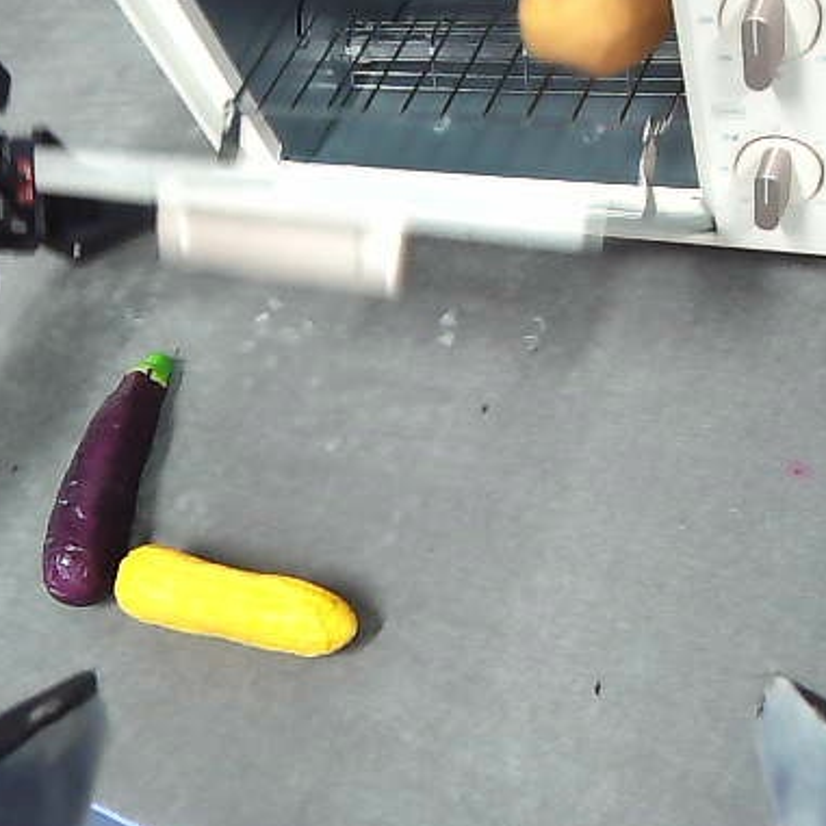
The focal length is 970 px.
Lining up with the potato @ (597, 33) — what's the left/right and up/down move for the gripper? No need to be exact.
Answer:
Right: 65 millimetres, then up: 107 millimetres
Along the viewing direction, how far away is the potato @ (597, 33)? No need to be exact.
Answer:
Around 383 millimetres
